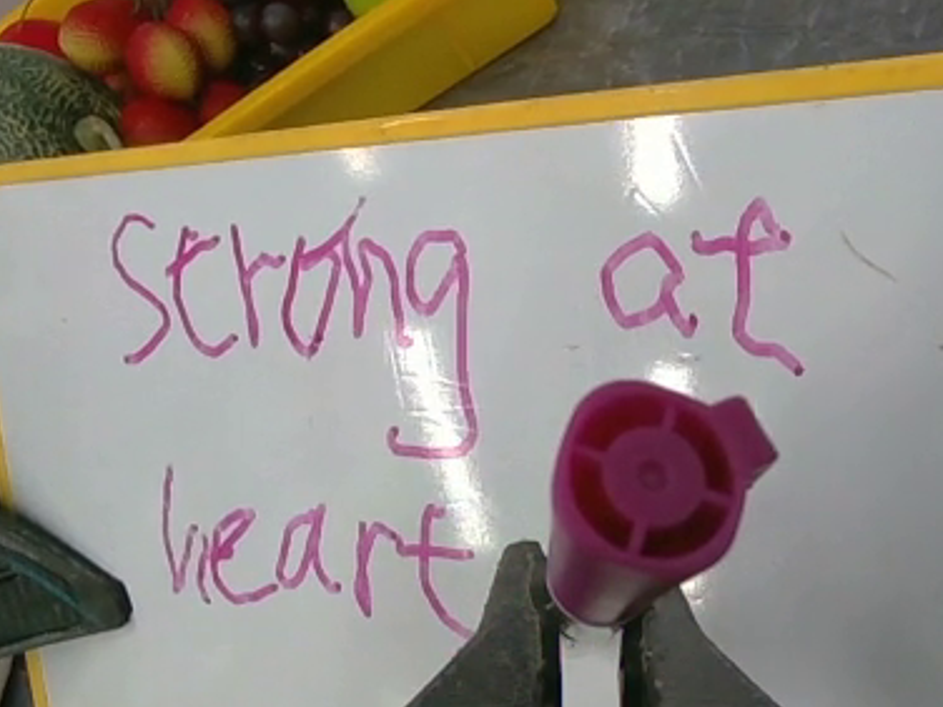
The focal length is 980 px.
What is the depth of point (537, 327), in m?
0.209
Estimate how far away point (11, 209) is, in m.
0.277
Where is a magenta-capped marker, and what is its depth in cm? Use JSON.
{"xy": [655, 470], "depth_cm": 6.8}
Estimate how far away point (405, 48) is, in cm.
46.5
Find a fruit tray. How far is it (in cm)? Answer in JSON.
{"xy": [482, 1], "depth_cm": 45.7}
